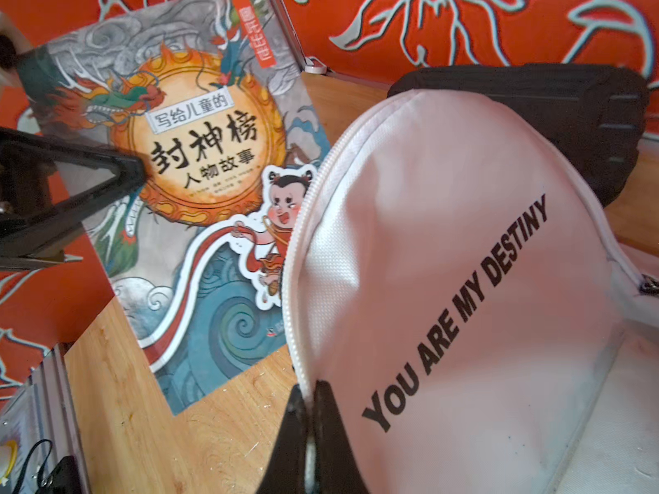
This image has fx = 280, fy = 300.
Point [162, 144] appears at a camera distance of 173 mm.
Comparing point [256, 97] and point [68, 312], the more distant object is point [68, 312].
Seen from the camera, point [300, 277] lies at a depth of 99 mm.
Of the two, point [487, 67] and point [427, 159], the farther is point [487, 67].
Point [256, 306] appears at a camera distance of 184 mm.
